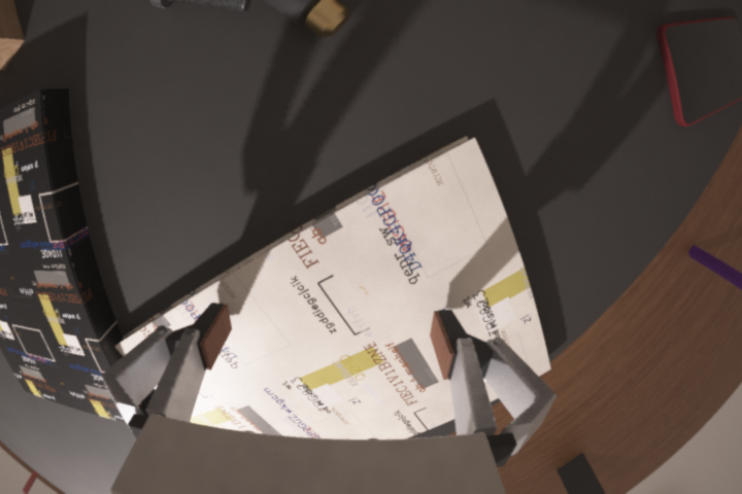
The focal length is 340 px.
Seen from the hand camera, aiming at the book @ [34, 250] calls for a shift up.
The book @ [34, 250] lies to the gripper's left.
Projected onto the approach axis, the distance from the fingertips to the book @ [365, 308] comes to 0.6 centimeters.
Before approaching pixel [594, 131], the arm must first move 14.3 centimeters right and 9.9 centimeters up.
